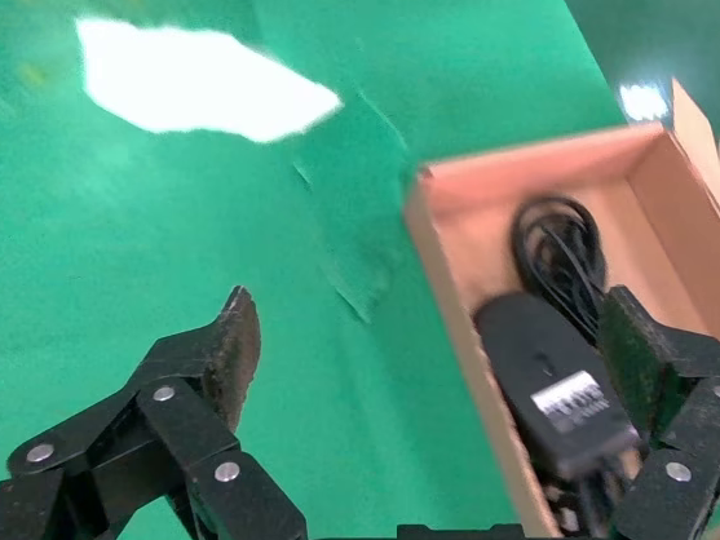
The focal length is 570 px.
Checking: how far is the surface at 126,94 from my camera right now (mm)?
About 376 mm
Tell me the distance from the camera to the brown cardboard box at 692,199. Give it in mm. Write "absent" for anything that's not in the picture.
About 359 mm
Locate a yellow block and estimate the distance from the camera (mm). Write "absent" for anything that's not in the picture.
absent
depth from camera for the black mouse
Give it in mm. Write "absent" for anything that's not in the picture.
About 301 mm
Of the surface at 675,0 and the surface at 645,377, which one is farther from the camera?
The surface at 675,0
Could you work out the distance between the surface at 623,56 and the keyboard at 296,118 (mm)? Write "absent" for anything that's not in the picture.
absent
